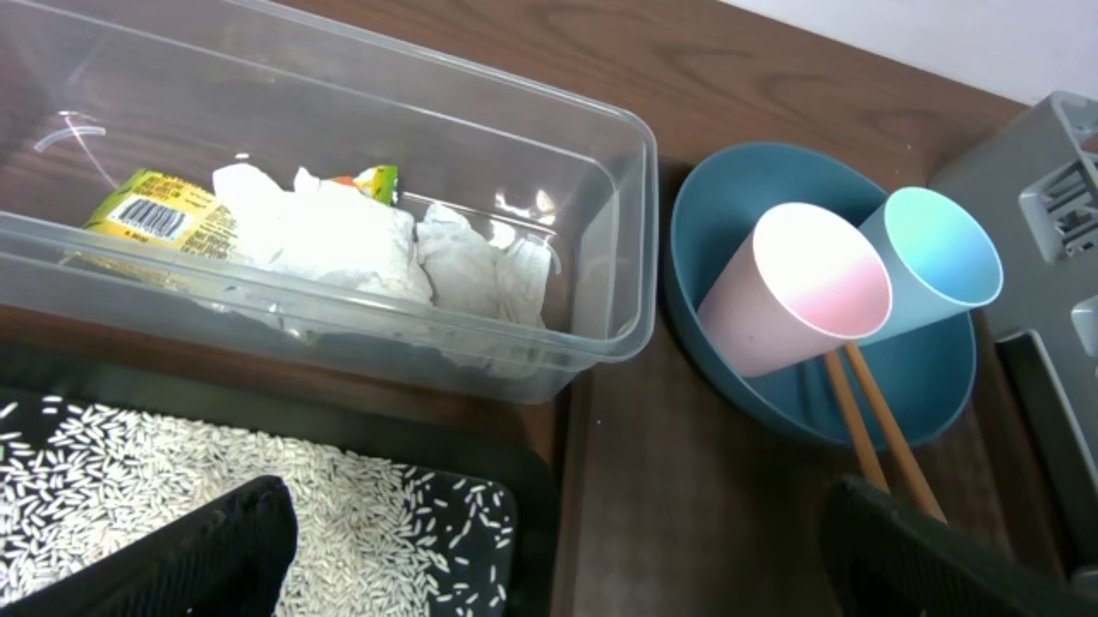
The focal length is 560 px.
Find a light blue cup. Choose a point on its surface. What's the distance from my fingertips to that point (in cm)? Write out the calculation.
Where the fingertips would meet: pixel (547, 506), depth ≈ 9.5 cm
Light blue cup: pixel (932, 242), depth ≈ 33.1 cm
Forward = object depth − fingertip depth = 33.1 − 9.5 = 23.6 cm
Right of the fingertips ≈ 22.8 cm
Down from the fingertips ≈ -7.4 cm
Distance = √(forward² + right² + down²) = √(23.6² + 22.8² + (-7.4)²) = 33.6 cm
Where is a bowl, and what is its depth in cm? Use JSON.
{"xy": [757, 177], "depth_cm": 37.5}
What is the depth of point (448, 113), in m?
0.278
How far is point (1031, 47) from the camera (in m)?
0.542
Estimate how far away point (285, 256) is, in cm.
26.1
